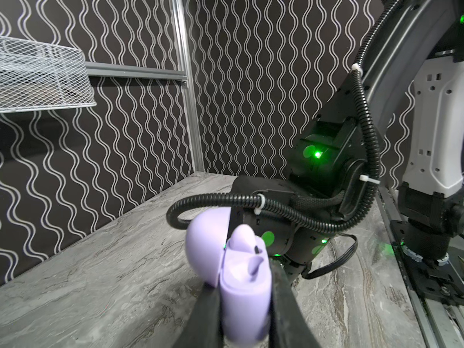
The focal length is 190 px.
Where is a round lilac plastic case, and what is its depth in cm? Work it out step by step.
Location: (235, 268)
Edge pixels: (212, 286), (268, 258)
Size in pixels = √((268 − 212)² + (286 − 258)²) = 63 px
Actual size ≈ 2.1 cm
Distance = focal length × actual size / size in pixels = 190 × 2.1 / 63 = 6.3 cm
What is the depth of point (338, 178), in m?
0.189
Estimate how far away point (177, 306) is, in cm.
32.4
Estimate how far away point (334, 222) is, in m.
0.185
